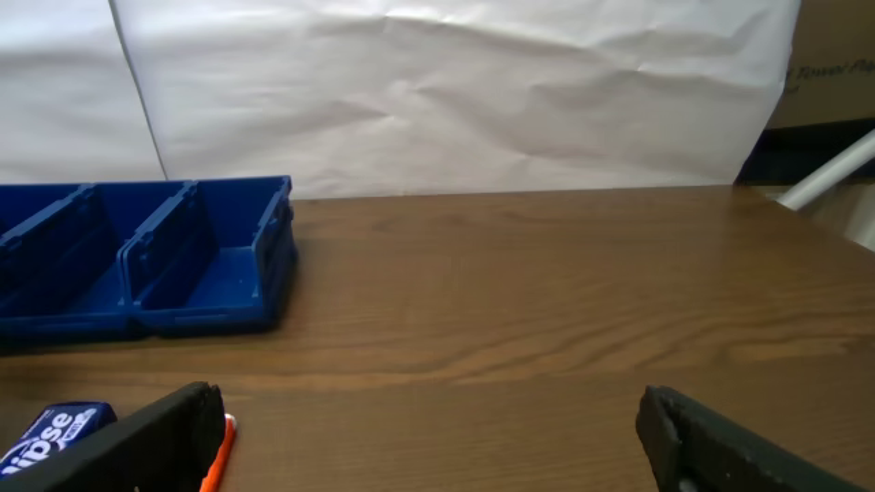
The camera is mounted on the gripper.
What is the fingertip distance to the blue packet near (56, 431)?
11.0 in in a straight line.
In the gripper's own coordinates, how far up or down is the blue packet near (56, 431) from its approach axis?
It's 5.5 in down in the gripper's frame.
